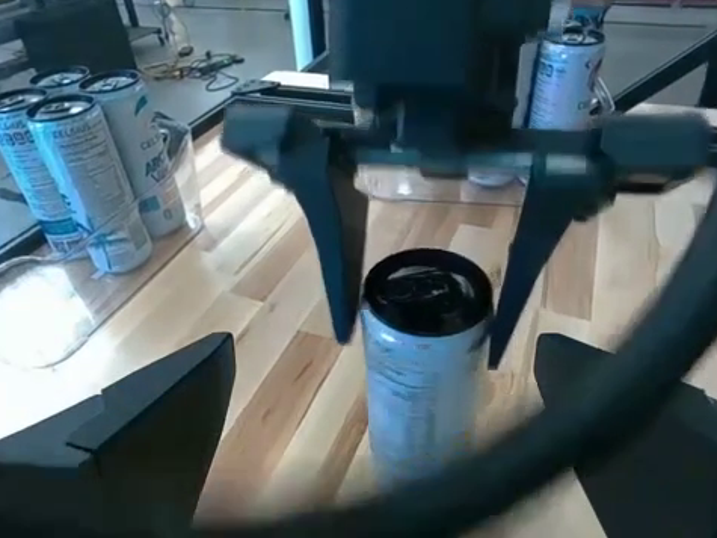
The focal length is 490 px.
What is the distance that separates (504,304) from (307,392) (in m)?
0.208

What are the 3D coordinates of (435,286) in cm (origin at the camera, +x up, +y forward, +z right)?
(-0.7, 20.3, 3.2)

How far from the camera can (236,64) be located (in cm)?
371.0

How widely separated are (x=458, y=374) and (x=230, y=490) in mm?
186

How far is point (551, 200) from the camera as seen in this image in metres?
0.173

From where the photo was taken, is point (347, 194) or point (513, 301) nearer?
point (513, 301)

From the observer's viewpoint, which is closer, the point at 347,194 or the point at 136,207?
the point at 347,194

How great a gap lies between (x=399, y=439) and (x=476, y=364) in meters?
0.054

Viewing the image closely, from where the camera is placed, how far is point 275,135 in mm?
199

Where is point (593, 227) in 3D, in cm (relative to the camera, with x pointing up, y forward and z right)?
(4.2, 49.6, 23.7)

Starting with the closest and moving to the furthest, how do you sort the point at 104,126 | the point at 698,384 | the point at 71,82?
the point at 698,384
the point at 104,126
the point at 71,82

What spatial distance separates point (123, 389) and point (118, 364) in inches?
13.84

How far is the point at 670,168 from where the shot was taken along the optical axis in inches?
6.14

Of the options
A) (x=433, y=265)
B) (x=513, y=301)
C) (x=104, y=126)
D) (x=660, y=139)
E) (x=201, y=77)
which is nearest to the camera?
(x=660, y=139)

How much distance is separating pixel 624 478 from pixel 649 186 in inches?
6.54

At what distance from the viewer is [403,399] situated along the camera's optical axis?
0.207m

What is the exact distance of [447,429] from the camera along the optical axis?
0.218 metres

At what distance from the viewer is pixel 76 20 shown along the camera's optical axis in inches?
120.25

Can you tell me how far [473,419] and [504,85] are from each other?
0.470 feet

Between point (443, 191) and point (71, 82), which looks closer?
point (71, 82)

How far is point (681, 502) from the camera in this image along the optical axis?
0.069 metres

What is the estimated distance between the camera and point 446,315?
193 millimetres

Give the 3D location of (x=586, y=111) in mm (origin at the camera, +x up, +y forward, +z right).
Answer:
(155, 484, 224)
